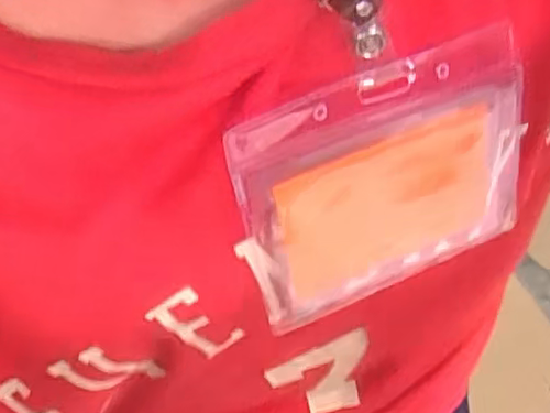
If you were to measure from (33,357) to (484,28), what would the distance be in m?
0.178

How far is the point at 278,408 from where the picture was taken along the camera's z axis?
0.325m

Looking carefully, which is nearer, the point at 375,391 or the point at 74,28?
the point at 74,28

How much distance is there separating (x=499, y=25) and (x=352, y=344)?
0.459 feet

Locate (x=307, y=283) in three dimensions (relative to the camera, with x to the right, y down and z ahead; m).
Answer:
(0.011, 0.027, 0.243)

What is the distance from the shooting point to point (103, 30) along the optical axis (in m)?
0.204

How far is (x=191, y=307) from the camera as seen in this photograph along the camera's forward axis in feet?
0.757

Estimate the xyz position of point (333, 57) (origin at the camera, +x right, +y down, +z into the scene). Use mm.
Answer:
(17, -43, 205)

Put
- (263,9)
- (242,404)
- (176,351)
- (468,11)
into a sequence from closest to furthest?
(263,9), (468,11), (176,351), (242,404)

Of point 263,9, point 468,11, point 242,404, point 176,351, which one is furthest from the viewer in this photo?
point 242,404

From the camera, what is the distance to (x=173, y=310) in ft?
0.747

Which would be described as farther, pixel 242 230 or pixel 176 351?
pixel 176 351

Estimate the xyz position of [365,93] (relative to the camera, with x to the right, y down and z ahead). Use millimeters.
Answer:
(27, -34, 211)

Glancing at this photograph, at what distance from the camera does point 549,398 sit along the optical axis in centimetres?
159.5

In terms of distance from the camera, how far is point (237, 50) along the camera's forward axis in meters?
0.196

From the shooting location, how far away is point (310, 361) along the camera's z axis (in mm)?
290

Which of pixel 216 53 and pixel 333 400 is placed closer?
pixel 216 53

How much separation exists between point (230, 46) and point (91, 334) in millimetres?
100

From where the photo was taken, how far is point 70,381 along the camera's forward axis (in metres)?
0.238

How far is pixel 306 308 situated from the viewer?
0.247 meters

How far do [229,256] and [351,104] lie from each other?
0.061 meters

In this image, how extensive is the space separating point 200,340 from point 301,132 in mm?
85

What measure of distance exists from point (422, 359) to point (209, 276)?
0.146m
